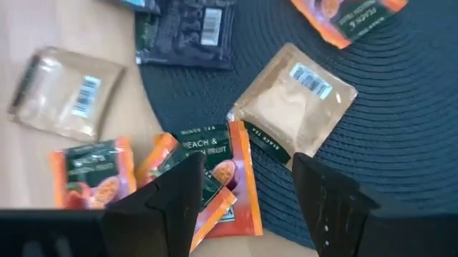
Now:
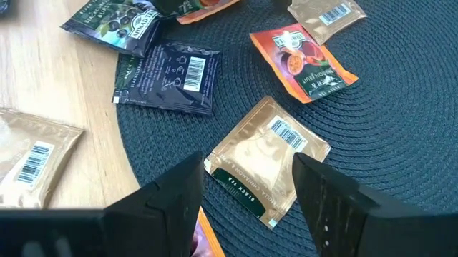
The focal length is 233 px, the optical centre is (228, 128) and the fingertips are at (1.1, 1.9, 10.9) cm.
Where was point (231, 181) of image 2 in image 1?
[255, 132]
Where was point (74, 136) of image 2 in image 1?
[115, 72]
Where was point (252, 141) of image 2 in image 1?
[274, 91]
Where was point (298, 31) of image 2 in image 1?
out of view
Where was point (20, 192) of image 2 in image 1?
[77, 119]
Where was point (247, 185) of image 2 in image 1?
[271, 135]
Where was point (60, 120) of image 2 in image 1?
[102, 57]
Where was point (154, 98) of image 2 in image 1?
[174, 56]
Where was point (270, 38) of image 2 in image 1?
out of view
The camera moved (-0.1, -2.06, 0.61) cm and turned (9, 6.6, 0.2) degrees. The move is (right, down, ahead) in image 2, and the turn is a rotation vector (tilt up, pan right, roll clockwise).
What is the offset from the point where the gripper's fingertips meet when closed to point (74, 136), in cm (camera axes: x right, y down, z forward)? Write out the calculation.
Same point in image 1: (115, 72)
Lens distortion: small
With the camera's turn undone = (115, 72) rotated by (-9, -6.6, -0.2) degrees = (83, 108)
Shift in y = 108 - 136 = -28 px
Pixels from centre = 108 - 128 = -20 px
Depth = (focal length * move down - pixels from centre * move ahead) / shift = (233 * (-2.06) - (-20) * 0.61) / (-28) = (-479.98 - (-12.2)) / (-28) = -467.78 / (-28) = 16.7 cm
Right of the camera ~ -11.2 cm
Down from the camera ~ 0.6 cm
From the fingertips = (right, down, depth) - fingertips = (-11.2, 0.6, 16.7) - (1.1, 1.9, 10.9) = (-12.3, -1.3, 5.8) cm
Between the fingers? no
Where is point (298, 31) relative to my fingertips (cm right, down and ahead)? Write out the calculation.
Same point in image 1: out of view, so can't triangulate
Depth by eye ~ 20.7 cm
Right of the camera = (x - centre x) * depth / focal length = (298 - 228) * 20.7 / 233 = 6.2 cm
Down from the camera = (y - centre y) * depth / focal length = (31 - 128) * 20.7 / 233 = -8.6 cm
From the fingertips = (right, down, depth) - fingertips = (6.2, -8.6, 20.7) - (1.1, 1.9, 10.9) = (5.1, -10.5, 9.8) cm
Between the fingers? no
